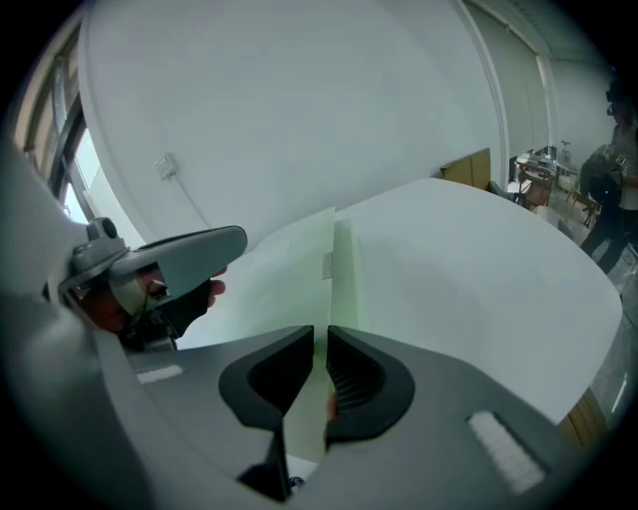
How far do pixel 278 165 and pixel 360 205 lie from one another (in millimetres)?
329

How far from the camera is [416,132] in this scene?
1.573 feet

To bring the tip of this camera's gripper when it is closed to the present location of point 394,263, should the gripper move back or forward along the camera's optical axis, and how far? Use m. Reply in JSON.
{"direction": "forward", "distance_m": 0.145}

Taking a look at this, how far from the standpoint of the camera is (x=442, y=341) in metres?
0.130

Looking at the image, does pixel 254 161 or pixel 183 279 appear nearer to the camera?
pixel 183 279

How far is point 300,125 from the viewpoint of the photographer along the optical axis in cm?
43.1

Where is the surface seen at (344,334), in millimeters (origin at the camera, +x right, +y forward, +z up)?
(15, 89, -53)

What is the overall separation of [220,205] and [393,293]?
2.147 feet

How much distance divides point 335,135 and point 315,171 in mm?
154

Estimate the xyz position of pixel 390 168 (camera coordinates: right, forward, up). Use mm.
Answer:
(294, 553, 351)

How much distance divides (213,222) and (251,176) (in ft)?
0.851

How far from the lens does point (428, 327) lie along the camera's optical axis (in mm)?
151

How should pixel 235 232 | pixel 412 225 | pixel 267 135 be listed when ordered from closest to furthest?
pixel 235 232, pixel 412 225, pixel 267 135

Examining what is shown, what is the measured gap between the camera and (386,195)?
0.461 meters

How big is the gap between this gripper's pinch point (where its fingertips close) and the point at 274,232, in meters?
0.566

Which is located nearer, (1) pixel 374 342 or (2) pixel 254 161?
(1) pixel 374 342

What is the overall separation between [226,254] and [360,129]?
0.622 m

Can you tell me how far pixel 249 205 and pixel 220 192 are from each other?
129 mm

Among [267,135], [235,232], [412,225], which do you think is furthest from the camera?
[267,135]

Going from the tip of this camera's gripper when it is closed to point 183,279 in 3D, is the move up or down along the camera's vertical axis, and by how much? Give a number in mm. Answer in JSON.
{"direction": "up", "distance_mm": 34}

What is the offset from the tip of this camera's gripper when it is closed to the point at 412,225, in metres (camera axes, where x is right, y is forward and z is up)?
(0.209, 0.193, 0.111)

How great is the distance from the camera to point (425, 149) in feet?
1.709

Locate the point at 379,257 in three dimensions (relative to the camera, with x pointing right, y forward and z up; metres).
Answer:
(0.113, 0.278, -0.011)

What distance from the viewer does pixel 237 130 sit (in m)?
0.403

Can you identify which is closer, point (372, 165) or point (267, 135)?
point (267, 135)

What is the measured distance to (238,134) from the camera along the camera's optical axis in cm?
41.1

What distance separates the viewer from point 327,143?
0.479 m
